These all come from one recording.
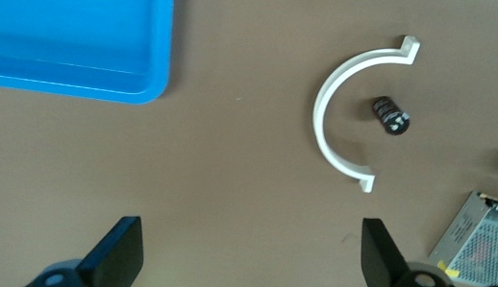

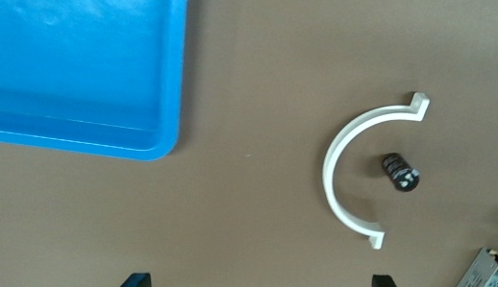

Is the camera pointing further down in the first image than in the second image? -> Yes
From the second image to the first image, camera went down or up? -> Down
